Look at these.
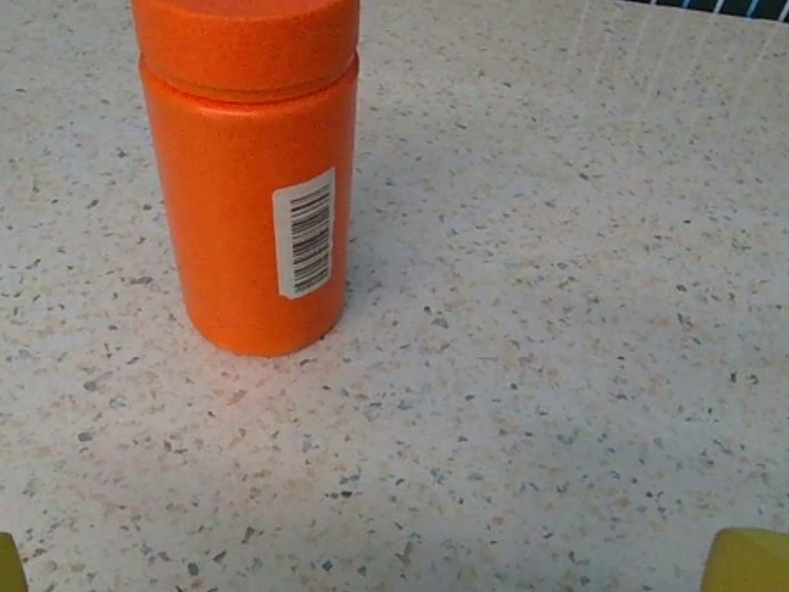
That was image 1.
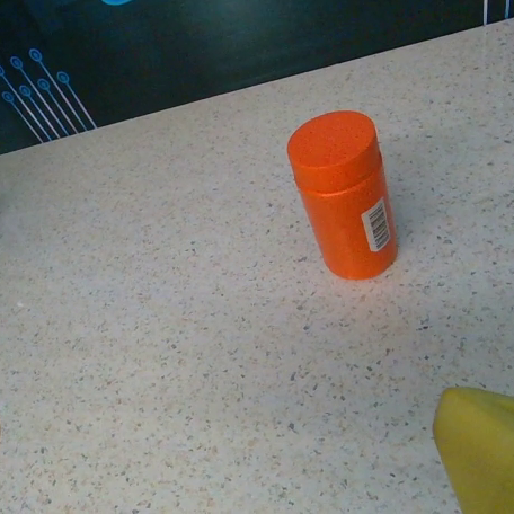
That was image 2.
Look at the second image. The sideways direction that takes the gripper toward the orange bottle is right.
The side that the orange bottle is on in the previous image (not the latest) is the left.
